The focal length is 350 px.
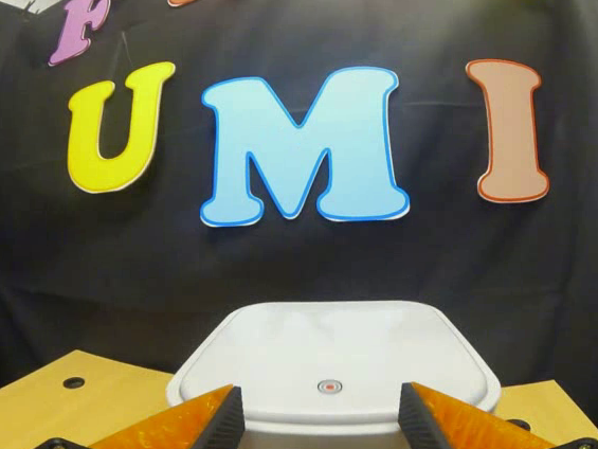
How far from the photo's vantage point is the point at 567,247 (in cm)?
46.7

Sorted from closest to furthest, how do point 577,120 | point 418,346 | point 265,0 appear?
point 418,346, point 577,120, point 265,0

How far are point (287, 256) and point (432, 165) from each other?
0.955 ft

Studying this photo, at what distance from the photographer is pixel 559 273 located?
0.473m

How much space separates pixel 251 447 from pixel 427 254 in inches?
17.91

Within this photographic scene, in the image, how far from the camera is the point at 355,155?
0.510 m

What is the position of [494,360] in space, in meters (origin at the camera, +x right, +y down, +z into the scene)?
(0.367, 0.286, 0.507)

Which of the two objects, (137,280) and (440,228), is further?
(137,280)

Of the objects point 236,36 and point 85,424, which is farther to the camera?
point 236,36

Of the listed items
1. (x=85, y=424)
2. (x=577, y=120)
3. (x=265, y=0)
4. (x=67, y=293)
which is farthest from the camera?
(x=67, y=293)

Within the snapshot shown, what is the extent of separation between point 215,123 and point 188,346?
492 millimetres

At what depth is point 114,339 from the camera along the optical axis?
2.134 feet

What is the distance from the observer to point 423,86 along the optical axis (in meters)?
0.492

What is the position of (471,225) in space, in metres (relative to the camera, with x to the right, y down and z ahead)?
(0.282, -0.002, 0.502)

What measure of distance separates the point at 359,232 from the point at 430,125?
231mm

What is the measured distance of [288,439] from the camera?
132 mm

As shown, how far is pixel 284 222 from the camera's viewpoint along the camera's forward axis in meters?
0.547

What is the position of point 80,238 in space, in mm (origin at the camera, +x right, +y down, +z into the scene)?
(-489, 27, 640)

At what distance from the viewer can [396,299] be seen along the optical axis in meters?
0.533

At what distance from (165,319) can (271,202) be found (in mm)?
349

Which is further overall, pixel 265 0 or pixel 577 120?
pixel 265 0

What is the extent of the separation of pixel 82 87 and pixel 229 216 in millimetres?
558

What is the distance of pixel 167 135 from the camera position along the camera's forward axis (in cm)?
59.2
